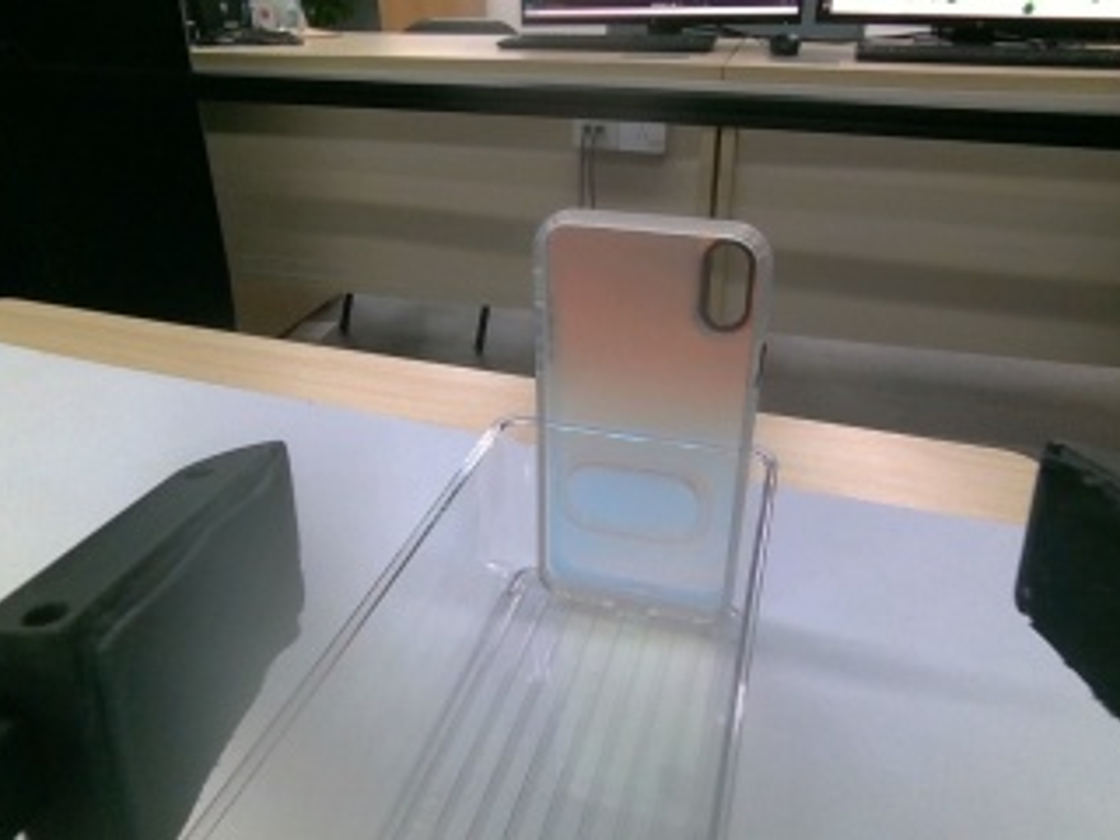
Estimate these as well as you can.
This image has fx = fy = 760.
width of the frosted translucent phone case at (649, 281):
7.2 cm.
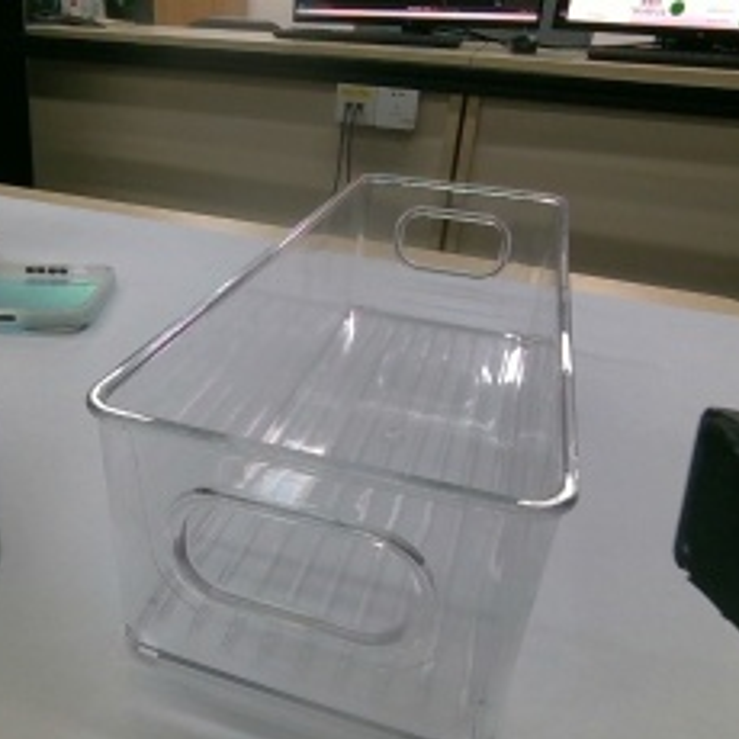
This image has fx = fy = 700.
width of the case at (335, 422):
10.2 cm.
